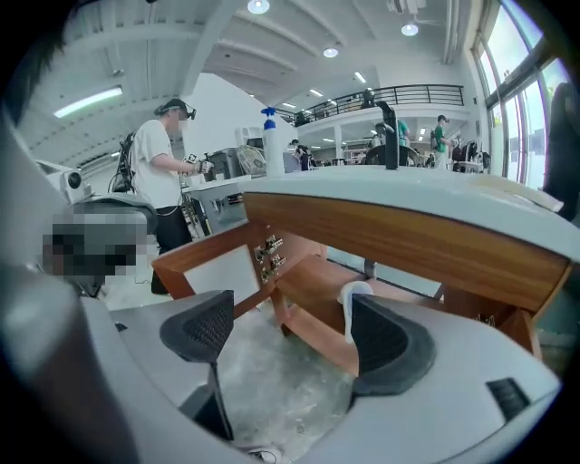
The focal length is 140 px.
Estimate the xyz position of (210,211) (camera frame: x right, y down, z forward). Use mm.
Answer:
(-555, -110, 862)

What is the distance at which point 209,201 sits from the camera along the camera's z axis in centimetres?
83.9

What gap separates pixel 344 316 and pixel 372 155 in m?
1.409

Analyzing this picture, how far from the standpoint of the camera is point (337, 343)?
46.9cm

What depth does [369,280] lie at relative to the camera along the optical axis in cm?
42.7

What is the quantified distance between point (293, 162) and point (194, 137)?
210.2 centimetres

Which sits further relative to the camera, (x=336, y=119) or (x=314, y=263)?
(x=336, y=119)

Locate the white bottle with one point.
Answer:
(349, 305)

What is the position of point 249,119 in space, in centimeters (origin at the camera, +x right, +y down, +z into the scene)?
(-125.9, -326.3, 341.2)

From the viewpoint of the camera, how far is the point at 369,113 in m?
3.990

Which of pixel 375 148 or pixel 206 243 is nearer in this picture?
pixel 206 243

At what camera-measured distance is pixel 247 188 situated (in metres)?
0.314

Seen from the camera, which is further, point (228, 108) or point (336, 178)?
point (228, 108)

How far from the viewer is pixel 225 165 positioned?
230.7 centimetres

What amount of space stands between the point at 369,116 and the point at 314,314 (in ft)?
21.567

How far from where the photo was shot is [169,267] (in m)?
0.225

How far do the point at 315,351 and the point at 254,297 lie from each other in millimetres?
475

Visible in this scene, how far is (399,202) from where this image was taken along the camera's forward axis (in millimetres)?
114
